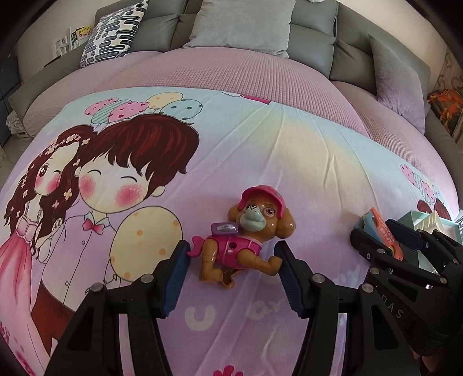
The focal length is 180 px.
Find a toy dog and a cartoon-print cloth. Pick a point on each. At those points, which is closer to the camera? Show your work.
Toy dog: at (262, 217), depth ≈ 11.0 cm
Cartoon-print cloth: at (330, 174), depth ≈ 18.0 cm
Depths: 11.0 < 18.0
Closer to the camera: toy dog
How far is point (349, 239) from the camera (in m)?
0.141
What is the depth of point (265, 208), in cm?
11.6
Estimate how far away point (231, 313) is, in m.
0.105
